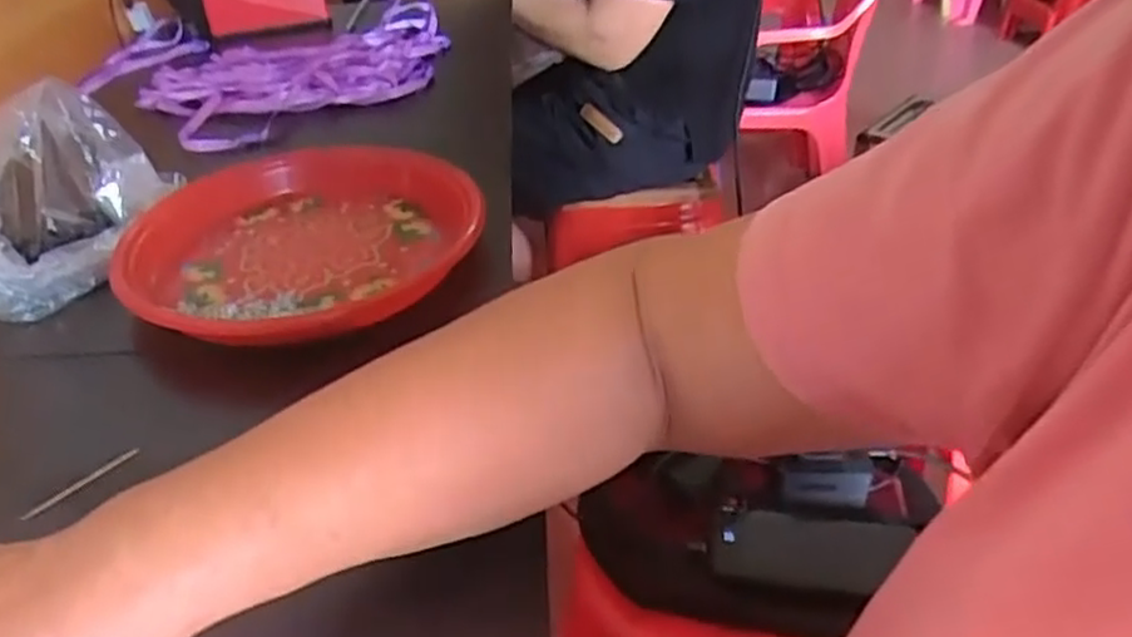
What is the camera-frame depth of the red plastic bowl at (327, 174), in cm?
57.2
